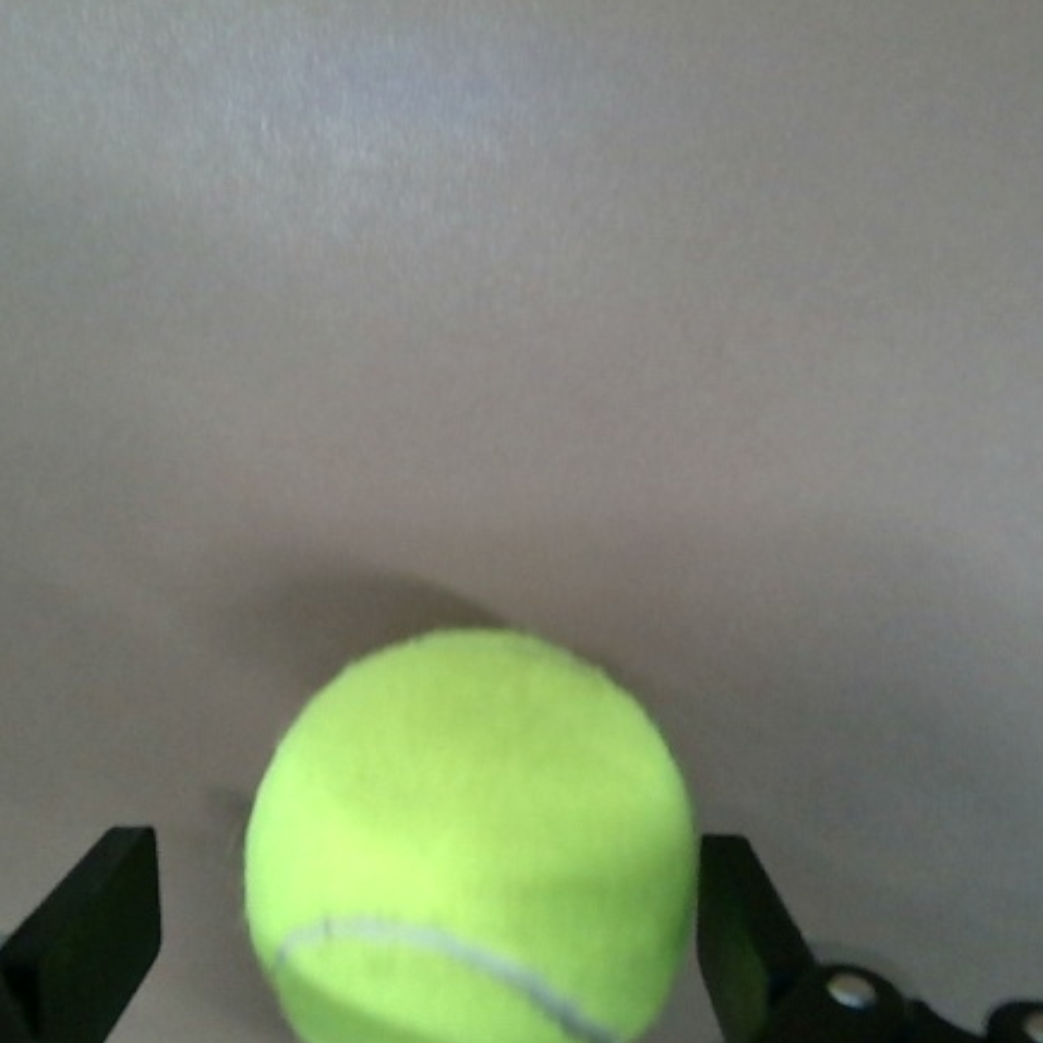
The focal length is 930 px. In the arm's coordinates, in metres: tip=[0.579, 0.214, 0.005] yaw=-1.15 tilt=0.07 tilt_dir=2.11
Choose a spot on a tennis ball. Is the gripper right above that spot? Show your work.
Tennis ball: pixel (471, 854)
Going straight down, the gripper lands at: (436, 854)
Offset right in the image ≈ 0.010 m
Offset up in the image ≈ 0.022 m
Image right, in the arm's axes = (cos(yaw), sin(yaw)) = (cos(-1.15), sin(-1.15)) = (0.408, -0.913)
Image up, in the arm's axes = (-sin(yaw), cos(yaw)) = (0.913, 0.408)
Move = offset right · image right + offset up · image up = 0.010 · (0.408, -0.913) + 0.022 · (0.913, 0.408) = (0.024, 0.000) m
Goal = tip + move = (0.579, 0.214) + (0.024, 0.000) = (0.603, 0.214) m
Length of the move = √(0.024² + 0.000²) = 0.024 m
Lined up (within 0.02 m)? 0.024 ≥ 0.02, so no
